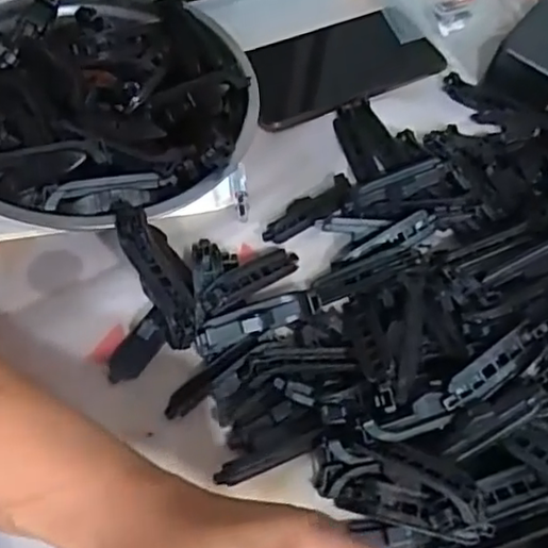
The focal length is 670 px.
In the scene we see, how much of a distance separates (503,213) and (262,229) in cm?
16.1

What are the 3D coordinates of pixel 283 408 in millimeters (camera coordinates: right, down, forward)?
(5, 73, 375)

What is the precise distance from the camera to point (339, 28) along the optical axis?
21.18 inches

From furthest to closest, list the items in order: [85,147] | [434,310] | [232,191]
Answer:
1. [232,191]
2. [434,310]
3. [85,147]

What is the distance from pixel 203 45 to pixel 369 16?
0.18 meters

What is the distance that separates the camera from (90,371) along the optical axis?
379mm

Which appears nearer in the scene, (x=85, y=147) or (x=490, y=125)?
(x=85, y=147)

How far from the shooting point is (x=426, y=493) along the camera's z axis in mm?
352

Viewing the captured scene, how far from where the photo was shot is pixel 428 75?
523 millimetres

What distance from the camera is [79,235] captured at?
0.42 metres

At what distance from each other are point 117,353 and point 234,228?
111mm

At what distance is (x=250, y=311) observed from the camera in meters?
0.39

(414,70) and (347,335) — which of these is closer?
(347,335)

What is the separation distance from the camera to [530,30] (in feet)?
1.65

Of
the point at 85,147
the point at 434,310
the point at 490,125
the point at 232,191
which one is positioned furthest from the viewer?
the point at 490,125

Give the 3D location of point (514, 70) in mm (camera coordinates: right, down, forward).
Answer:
(180, -152, 501)

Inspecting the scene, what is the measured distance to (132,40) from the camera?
0.43m

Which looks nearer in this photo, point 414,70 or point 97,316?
point 97,316

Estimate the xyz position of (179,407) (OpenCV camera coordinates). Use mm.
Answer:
(-52, 73, 373)

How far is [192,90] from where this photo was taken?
1.364 ft

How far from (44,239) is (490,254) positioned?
278 millimetres

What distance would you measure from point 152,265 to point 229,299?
0.169ft

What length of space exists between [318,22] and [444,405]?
1.076ft
